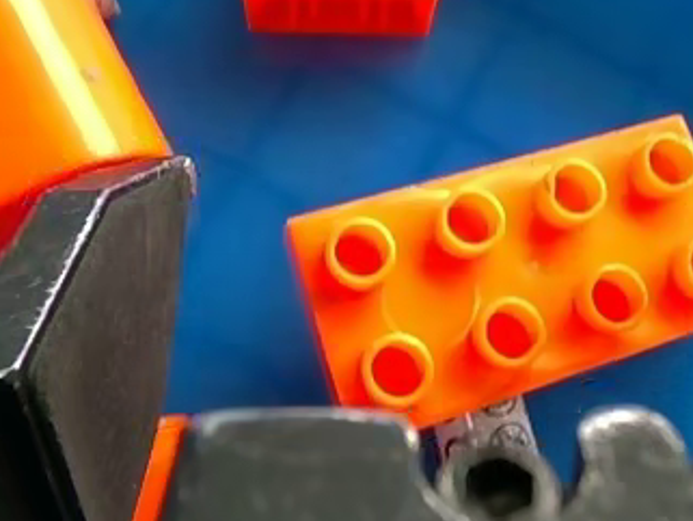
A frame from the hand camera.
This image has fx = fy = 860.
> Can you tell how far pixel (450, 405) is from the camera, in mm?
About 110 millimeters.
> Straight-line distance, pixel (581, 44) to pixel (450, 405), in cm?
Somewhere around 7.3 centimeters.
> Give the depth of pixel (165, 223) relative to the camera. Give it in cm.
Pixel (165, 223) sits about 9.5 centimeters away.
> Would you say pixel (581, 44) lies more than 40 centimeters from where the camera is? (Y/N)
N
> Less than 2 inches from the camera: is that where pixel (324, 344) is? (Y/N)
N
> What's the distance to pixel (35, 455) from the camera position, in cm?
That's 6.6 centimeters.
